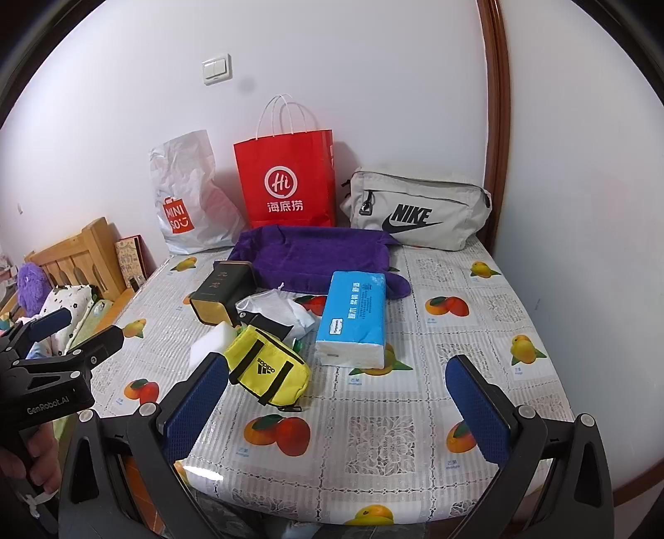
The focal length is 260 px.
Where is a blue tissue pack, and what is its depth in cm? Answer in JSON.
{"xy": [351, 330], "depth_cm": 32.6}
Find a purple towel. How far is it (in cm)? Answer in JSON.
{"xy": [298, 257], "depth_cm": 58.4}
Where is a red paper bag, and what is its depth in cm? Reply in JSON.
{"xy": [286, 173], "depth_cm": 56.8}
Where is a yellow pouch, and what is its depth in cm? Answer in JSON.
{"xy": [264, 365], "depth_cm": 30.3}
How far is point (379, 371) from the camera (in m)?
0.336
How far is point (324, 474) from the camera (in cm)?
22.1
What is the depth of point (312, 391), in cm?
31.5
